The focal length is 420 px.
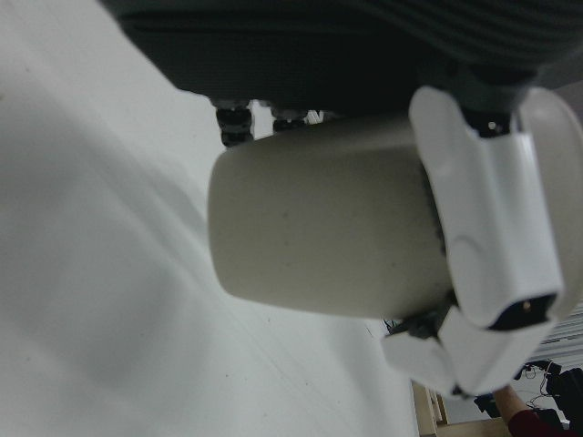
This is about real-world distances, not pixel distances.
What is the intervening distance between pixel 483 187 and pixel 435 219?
0.024 m

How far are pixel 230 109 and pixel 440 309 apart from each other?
0.095m

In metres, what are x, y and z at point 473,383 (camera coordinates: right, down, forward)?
(0.038, 0.036, 0.090)

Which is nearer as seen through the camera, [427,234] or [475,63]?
[475,63]

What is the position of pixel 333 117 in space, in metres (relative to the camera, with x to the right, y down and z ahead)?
(0.013, -0.031, 0.134)

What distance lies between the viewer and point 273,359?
366 mm

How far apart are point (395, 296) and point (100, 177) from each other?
178 mm

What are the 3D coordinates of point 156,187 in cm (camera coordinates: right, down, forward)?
(-8.7, -1.9, 26.9)

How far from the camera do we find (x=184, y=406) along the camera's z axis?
0.238 meters

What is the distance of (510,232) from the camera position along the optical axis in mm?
73

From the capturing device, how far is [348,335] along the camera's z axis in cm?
63.9

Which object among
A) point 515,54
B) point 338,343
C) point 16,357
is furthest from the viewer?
point 338,343

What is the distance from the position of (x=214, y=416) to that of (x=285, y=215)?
199 mm

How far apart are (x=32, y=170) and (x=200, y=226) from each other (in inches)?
5.38

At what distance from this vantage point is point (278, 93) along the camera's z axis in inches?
3.78

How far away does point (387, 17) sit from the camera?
0.216ft

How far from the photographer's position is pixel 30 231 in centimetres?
17.5

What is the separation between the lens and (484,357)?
8.4cm

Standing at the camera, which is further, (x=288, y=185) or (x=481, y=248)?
(x=288, y=185)

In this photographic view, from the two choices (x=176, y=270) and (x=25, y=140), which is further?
(x=176, y=270)

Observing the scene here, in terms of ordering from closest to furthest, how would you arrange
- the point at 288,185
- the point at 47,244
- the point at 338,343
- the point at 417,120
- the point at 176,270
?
the point at 417,120, the point at 288,185, the point at 47,244, the point at 176,270, the point at 338,343

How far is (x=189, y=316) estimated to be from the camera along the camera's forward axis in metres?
0.266

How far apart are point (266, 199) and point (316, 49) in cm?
4.6
